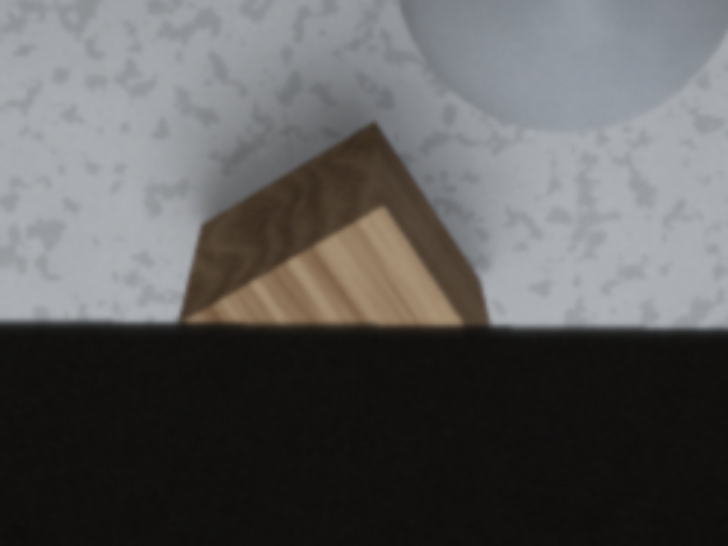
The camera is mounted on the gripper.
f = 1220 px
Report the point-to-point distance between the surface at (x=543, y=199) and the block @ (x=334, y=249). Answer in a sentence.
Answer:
It comes to 5.7 cm.
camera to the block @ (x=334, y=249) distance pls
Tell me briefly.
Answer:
19.5 cm from the camera.
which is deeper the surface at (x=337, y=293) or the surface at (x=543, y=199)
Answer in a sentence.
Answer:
The surface at (x=543, y=199) is further.
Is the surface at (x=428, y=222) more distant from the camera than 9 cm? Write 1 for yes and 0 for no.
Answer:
1
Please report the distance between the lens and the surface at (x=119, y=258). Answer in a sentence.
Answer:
I'd say 23.8 cm.
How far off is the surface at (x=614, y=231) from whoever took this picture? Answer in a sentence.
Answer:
It's roughly 23.8 cm from the lens.
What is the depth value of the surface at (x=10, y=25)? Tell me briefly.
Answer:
21.7 cm, roughly.
